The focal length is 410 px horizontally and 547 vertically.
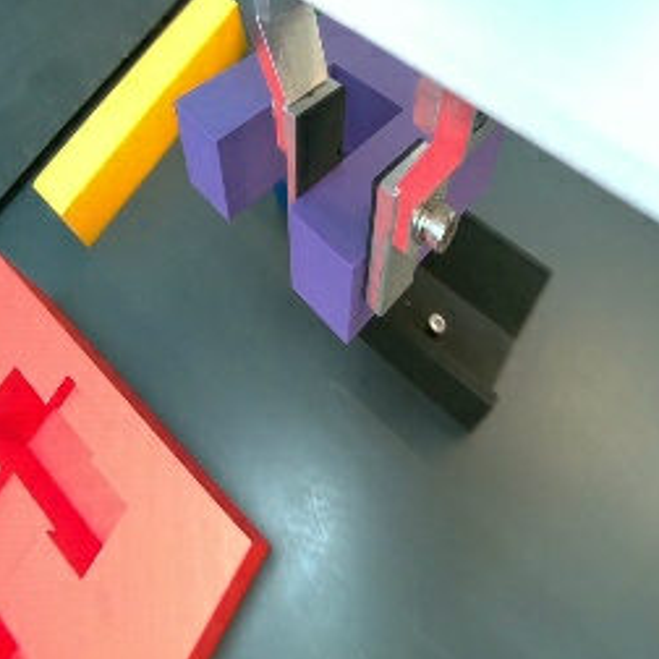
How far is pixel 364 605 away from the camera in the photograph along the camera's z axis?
24.2 centimetres

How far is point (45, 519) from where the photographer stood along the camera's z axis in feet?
0.735

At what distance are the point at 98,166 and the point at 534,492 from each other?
352 millimetres

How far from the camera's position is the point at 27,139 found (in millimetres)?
347

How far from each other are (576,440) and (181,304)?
11.12 inches

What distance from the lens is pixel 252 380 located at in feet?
0.943

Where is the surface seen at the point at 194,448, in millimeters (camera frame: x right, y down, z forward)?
(-92, 61, 276)

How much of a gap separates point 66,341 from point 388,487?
0.691 feet

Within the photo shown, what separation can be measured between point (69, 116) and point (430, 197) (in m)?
0.380

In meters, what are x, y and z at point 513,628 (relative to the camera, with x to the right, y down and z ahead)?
(0.106, 0.129, 0.234)

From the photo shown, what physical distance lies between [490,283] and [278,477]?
17.1 centimetres

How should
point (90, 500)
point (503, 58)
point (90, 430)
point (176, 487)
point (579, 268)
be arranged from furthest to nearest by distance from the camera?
point (579, 268)
point (90, 500)
point (90, 430)
point (176, 487)
point (503, 58)

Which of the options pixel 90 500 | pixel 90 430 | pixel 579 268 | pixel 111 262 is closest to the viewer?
pixel 90 430

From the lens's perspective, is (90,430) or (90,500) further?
(90,500)

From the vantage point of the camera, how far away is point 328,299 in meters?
0.153

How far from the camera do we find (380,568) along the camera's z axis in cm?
24.7

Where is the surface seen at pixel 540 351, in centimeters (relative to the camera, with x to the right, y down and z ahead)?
(14.4, 1.1, 28.1)

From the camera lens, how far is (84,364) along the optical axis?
240 millimetres

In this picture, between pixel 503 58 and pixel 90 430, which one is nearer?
pixel 503 58

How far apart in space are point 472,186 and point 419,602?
178 mm

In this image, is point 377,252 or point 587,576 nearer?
point 377,252

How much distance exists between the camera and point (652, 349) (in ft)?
0.908

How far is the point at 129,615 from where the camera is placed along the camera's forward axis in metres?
0.199
